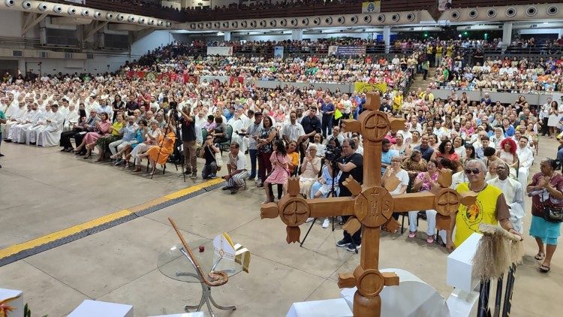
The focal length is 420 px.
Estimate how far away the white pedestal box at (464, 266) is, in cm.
254.9
